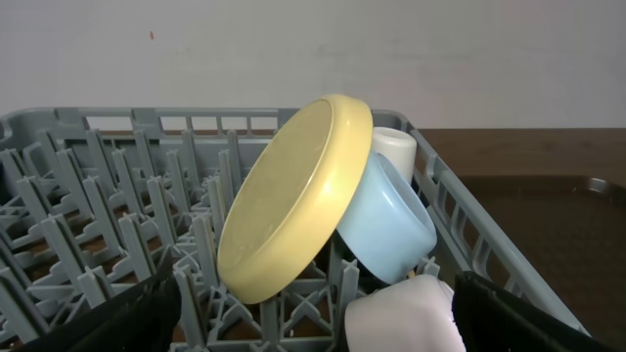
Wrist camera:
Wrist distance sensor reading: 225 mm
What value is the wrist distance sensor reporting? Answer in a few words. 225 mm
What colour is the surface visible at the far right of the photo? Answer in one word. Brown
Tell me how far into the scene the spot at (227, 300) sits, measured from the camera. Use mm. It's roughly 265 mm from the lens.
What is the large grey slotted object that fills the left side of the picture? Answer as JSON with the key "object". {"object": "dish rack"}
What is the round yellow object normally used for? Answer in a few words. Holding or serving food
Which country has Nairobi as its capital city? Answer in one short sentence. Nairobi is the capital of Kenya.
